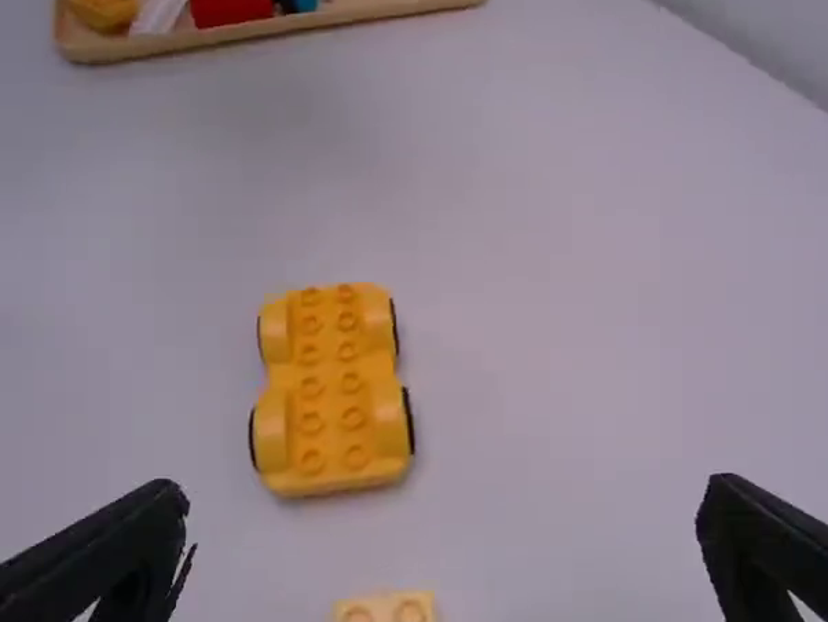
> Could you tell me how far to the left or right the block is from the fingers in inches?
Left: 0.7 in
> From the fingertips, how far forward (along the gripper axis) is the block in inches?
1.6 in
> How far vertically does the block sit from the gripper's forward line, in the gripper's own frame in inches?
Down: 3.5 in
